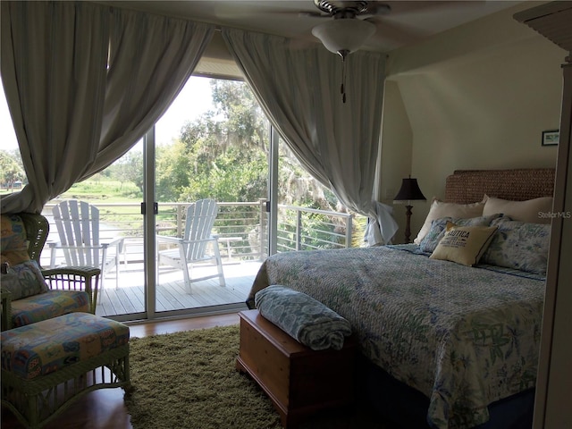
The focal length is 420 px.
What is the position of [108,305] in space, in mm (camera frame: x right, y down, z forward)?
(-1576, 806, 3721)

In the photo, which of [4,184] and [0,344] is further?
[4,184]

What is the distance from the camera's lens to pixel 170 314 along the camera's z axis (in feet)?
12.3

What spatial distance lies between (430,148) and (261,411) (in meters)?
3.24

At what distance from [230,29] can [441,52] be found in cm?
185

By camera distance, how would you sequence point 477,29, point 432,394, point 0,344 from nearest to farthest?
point 432,394 → point 0,344 → point 477,29

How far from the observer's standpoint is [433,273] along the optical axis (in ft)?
8.52

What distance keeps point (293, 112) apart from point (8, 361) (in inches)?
113

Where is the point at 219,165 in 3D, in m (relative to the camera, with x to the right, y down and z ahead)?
(-0.63, -0.46, 3.99)

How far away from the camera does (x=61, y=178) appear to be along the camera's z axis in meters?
3.11

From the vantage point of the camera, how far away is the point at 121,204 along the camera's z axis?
3582mm

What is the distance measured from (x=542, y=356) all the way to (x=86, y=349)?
2026 mm

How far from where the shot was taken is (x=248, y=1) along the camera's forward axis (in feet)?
9.95

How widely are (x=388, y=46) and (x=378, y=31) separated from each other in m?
0.53

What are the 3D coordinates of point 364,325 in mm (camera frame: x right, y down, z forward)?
(398, 567, 2133)

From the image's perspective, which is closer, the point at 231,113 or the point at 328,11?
the point at 328,11

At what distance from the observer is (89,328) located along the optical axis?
86.7 inches

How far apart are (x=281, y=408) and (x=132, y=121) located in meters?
2.41

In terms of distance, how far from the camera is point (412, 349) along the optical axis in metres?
1.83

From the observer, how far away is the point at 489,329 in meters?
1.76

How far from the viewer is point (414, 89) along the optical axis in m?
4.33

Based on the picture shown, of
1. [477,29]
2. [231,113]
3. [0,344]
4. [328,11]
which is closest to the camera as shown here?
[0,344]

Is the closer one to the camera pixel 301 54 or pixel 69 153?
pixel 69 153
